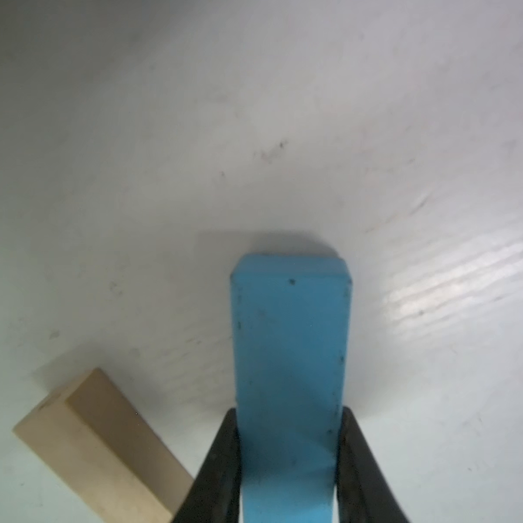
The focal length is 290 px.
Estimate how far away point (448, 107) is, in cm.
6.6
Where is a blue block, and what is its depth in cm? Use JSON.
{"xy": [288, 482], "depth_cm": 8.5}
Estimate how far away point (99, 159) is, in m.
0.077
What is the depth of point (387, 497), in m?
0.062
